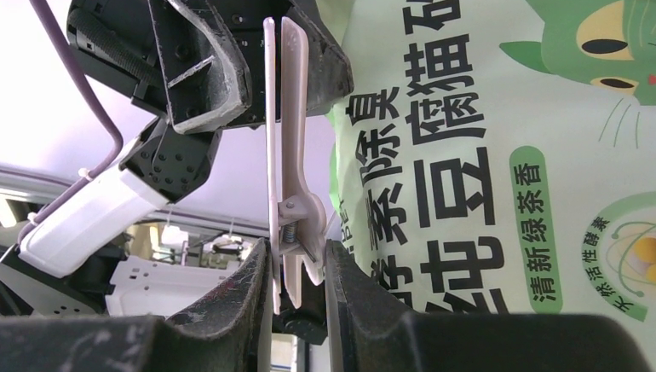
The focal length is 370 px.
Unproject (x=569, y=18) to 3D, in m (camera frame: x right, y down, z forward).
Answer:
(0.095, -0.066, 0.148)

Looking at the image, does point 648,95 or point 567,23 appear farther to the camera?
point 567,23

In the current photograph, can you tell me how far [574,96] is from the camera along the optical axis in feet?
0.44

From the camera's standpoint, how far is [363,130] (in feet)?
0.52

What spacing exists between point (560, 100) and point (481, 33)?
44 millimetres

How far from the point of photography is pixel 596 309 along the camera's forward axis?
120 millimetres

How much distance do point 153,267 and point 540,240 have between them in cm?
44.5

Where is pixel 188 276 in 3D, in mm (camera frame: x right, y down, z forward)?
(-178, 115, 460)

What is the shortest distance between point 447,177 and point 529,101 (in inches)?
1.62

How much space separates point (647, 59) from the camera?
0.14 meters

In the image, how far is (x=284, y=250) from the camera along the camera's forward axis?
5.62 inches

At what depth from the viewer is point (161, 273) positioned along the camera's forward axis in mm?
450

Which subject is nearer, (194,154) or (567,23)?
(567,23)

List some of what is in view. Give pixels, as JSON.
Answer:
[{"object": "bag clip", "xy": [283, 115]}]

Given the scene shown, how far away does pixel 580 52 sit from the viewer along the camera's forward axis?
0.14 metres

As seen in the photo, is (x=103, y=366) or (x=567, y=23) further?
(x=567, y=23)

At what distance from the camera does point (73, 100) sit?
584mm

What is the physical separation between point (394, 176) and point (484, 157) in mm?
33
